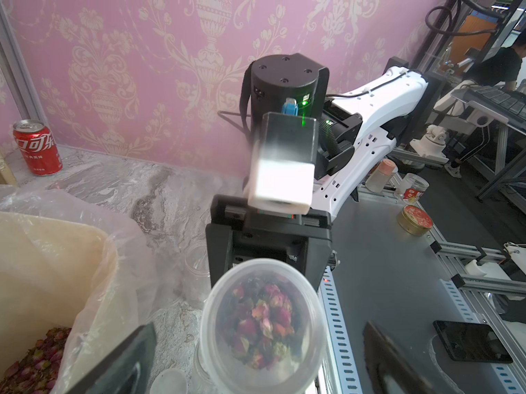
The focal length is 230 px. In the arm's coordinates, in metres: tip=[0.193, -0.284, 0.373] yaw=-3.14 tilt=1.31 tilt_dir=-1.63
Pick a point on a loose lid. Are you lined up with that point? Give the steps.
Loose lid: pixel (168, 391)
Spot straight below the gripper: (255, 342)
Gap right in the picture ≈ -0.062 m
Gap up in the picture ≈ 0.044 m, ignoring height (the point only appears below the landing spot because of the viewpoint)
Picture right, in the arm's axes = (cos(yaw), sin(yaw)) = (cos(-3.14), sin(-3.14)) = (-1.000, -0.002)
Picture up, in the arm's axes = (-sin(yaw), cos(yaw)) = (0.002, -1.000)
Move = gap right × picture right + gap up × picture up = -0.062 × (-1.000, -0.002) + 0.044 × (0.002, -1.000) = (0.062, -0.044) m
Goal = tip + move = (0.193, -0.284) + (0.062, -0.044) = (0.255, -0.328) m
Distance to move = √(0.062² + (-0.044)²) = 0.076 m
Lined up (within 0.02 m)? 0.076 ≥ 0.02, so no
